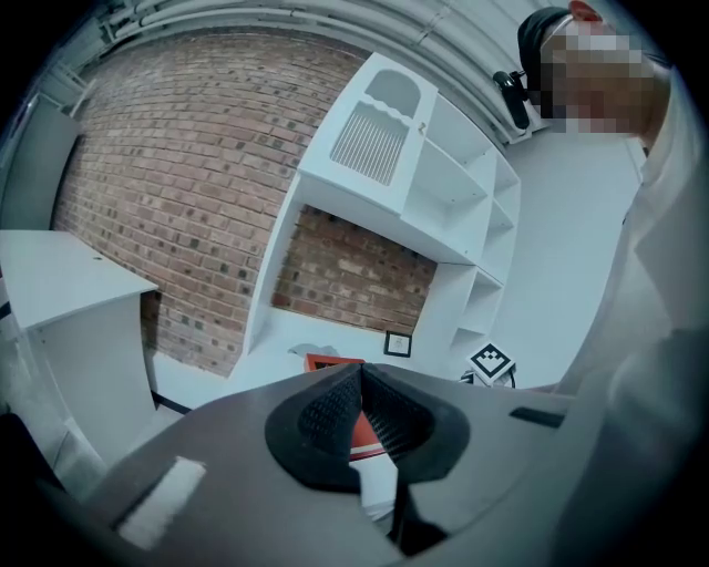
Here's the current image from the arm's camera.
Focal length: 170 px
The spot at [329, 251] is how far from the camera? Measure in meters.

~0.712 m

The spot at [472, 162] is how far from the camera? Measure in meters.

~0.668 m

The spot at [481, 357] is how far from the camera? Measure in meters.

~0.232 m

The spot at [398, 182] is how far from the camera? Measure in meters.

~0.422 m

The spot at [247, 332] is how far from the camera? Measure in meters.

~0.385 m

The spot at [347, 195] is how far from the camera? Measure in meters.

~0.427 m

